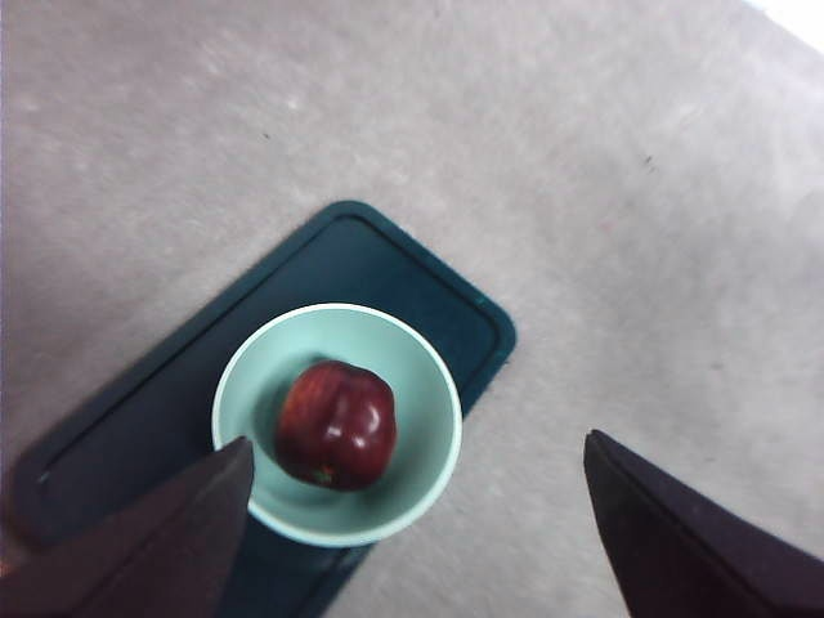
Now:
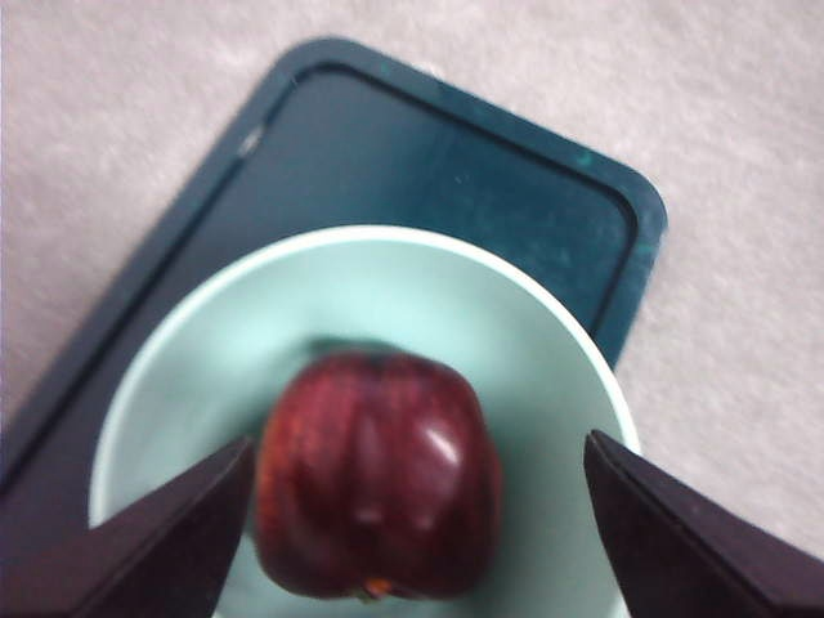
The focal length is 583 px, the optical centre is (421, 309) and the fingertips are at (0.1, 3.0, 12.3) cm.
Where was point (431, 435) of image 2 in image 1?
[370, 405]
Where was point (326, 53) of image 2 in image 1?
[354, 209]
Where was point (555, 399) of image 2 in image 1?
[432, 412]
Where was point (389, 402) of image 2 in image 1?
[354, 386]
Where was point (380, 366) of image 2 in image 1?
[353, 370]
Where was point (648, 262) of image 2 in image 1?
[500, 361]
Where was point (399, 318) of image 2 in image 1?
[363, 353]
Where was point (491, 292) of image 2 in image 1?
[412, 350]
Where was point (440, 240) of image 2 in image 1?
[394, 319]
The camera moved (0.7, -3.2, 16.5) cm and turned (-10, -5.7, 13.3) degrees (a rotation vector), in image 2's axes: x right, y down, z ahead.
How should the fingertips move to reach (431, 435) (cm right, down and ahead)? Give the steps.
Same point in image 1: (370, 405)
Lens distortion: small
With the camera's turn undone = (370, 405) rotated by (10, 5.7, -13.3) degrees = (439, 305)
Shift in y = 305 - 435 = -130 px
Pixels from centre = 305 - 309 = -4 px
Depth = (focal length × move down - pixels from centre × move ahead) / shift = (583 × (-3.2) - (-4) × 16.5) / (-130) = (-1865.6 - (-66)) / (-130) = -1799.6 / (-130) = 13.8 cm
Right of the camera = (x - centre x) × depth / focal length = (431 - 421) × 13.8 / 583 = 0.2 cm
Down from the camera = (y - centre y) × depth / focal length = (435 - 309) × 13.8 / 583 = 3.0 cm
From the fingertips = (right, down, depth) - fingertips = (0.2, 3.0, 13.8) - (0.1, 3.0, 12.3) = (0.1, 0.0, 1.5) cm
Between the fingers? maybe
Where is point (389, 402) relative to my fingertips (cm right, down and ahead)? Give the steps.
Same point in image 1: (354, 386)
Lens distortion: small
With the camera's turn undone = (354, 386) rotated by (10, 5.7, -13.3) degrees = (420, 291)
Shift in y = 291 - 402 = -111 px
Pixels from centre = 291 - 309 = -18 px
Depth = (focal length × move down - pixels from centre × move ahead) / shift = (583 × (-3.2) - (-18) × 16.5) / (-111) = (-1865.6 - (-297)) / (-111) = -1568.6 / (-111) = 14.1 cm
Right of the camera = (x - centre x) × depth / focal length = (389 - 421) × 14.1 / 583 = -0.8 cm
Down from the camera = (y - centre y) × depth / focal length = (402 - 309) × 14.1 / 583 = 2.2 cm
From the fingertips = (right, down, depth) - fingertips = (-0.8, 2.2, 14.1) - (0.1, 3.0, 12.3) = (-0.9, -0.8, 1.8) cm
Between the fingers? no
